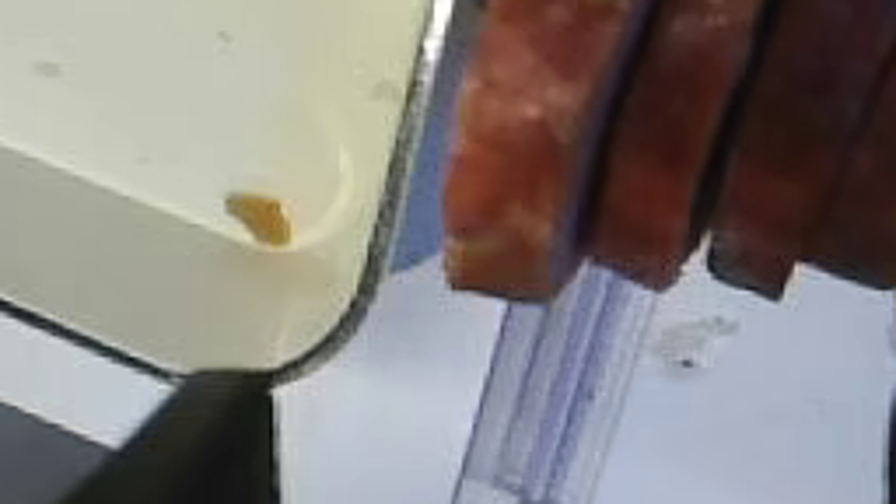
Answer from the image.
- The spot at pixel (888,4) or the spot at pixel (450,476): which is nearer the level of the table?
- The spot at pixel (450,476).
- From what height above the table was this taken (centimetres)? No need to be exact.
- 21 centimeters.
